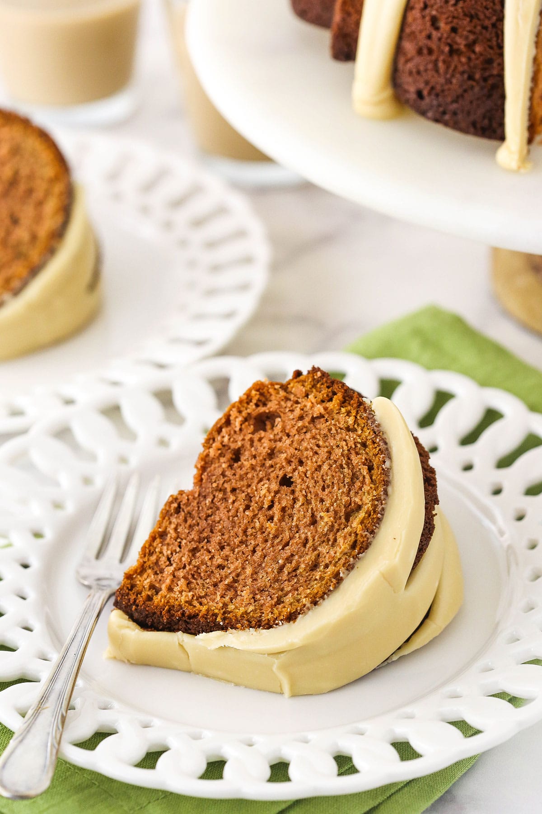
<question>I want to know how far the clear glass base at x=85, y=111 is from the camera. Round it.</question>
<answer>0.75 meters</answer>
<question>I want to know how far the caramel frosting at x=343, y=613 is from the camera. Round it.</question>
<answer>0.37 meters</answer>
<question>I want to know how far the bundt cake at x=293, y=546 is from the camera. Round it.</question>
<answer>0.39 meters</answer>
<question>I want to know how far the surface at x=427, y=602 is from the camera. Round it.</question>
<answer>0.38 meters</answer>
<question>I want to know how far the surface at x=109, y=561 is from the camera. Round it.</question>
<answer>0.42 meters</answer>
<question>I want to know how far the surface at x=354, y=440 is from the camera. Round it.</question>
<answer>0.39 meters</answer>
